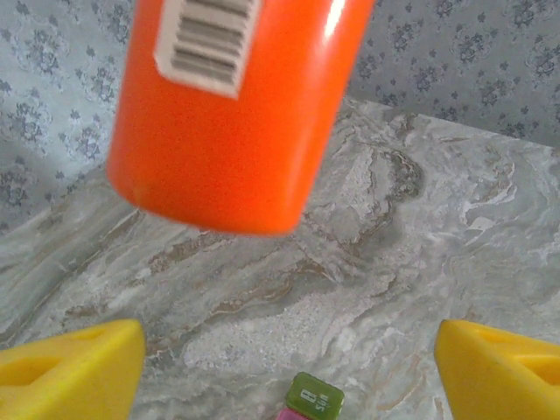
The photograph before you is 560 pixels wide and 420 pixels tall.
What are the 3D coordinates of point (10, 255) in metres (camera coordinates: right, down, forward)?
(-0.321, 0.052, 0.398)

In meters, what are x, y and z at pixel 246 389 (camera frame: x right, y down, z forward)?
(-0.032, 0.153, 0.291)

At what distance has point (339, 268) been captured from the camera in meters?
0.378

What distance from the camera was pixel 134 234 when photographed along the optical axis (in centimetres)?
41.8

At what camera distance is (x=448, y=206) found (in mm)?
443

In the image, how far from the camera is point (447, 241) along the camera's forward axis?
40.3cm

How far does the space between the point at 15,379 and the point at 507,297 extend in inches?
15.86

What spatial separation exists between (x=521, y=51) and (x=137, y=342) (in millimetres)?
675

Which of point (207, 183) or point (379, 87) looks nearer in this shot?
point (207, 183)

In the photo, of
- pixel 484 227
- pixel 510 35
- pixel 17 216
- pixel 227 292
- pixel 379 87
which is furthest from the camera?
pixel 379 87

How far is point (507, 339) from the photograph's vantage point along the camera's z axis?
7.4cm

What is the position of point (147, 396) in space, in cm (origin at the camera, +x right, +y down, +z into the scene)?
(-11.6, 15.8, 28.8)

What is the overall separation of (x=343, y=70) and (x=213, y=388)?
294mm

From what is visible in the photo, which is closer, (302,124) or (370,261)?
(302,124)

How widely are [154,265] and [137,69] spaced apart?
35.1 centimetres

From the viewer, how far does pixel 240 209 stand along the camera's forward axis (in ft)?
0.230

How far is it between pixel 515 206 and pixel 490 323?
19.1cm

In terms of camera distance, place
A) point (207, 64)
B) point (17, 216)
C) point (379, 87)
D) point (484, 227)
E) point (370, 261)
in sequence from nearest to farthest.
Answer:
point (207, 64), point (370, 261), point (484, 227), point (17, 216), point (379, 87)

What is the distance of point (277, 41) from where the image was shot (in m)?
0.061

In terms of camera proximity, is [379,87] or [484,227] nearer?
[484,227]

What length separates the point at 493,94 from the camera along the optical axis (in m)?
0.594

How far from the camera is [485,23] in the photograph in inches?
21.19
